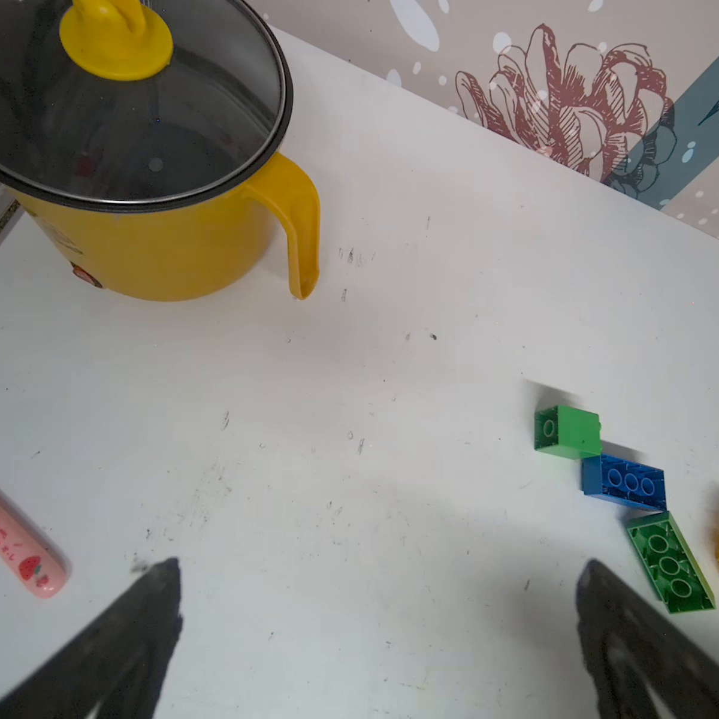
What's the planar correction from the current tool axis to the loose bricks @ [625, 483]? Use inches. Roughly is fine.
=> 8 inches right, then 6 inches down
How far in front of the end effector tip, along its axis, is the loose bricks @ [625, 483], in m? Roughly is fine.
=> About 0.19 metres
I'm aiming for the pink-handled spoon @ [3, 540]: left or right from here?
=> Left
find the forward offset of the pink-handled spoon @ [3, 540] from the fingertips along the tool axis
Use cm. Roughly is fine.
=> About 9 centimetres
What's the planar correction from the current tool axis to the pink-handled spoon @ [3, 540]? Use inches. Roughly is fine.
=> 8 inches left, then 4 inches down
